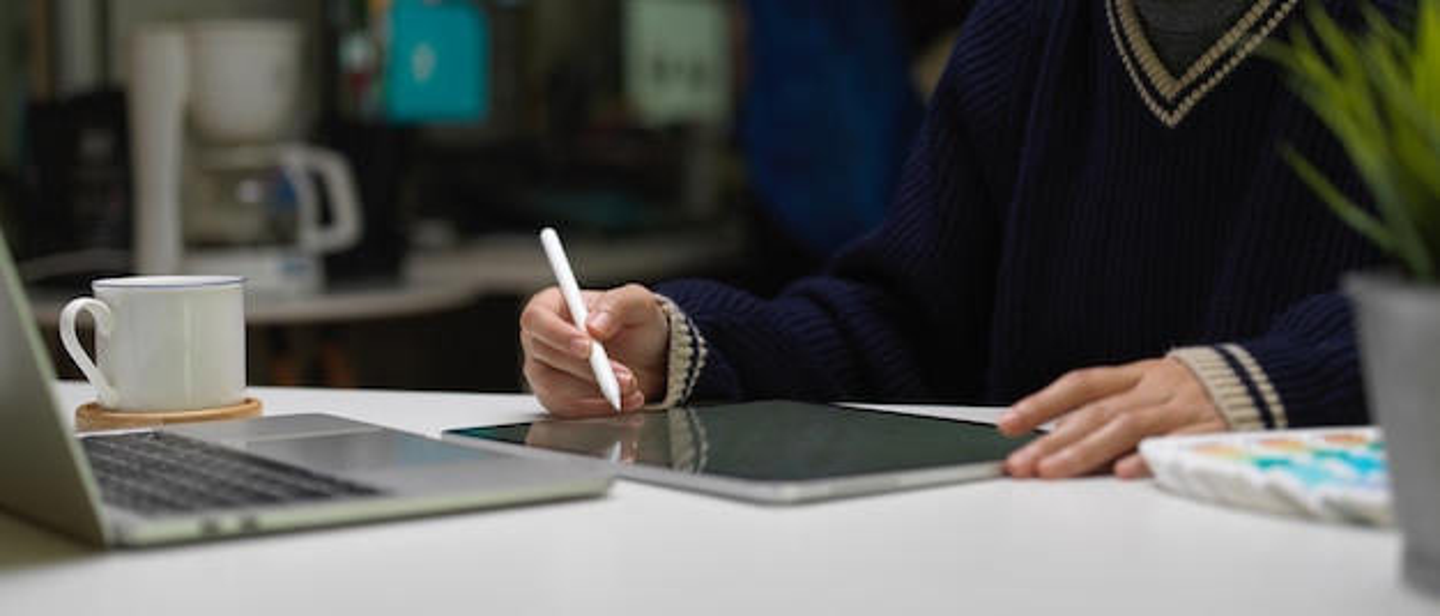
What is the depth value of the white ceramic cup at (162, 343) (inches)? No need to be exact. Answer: 72 in or so.
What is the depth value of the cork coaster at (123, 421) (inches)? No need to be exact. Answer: 71 in or so.
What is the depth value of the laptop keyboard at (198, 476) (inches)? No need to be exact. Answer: 62 in or so.
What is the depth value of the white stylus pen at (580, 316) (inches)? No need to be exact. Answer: 76 in or so.
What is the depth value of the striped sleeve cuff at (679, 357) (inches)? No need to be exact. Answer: 79 in or so.
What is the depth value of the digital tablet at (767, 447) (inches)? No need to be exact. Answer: 66 in or so.
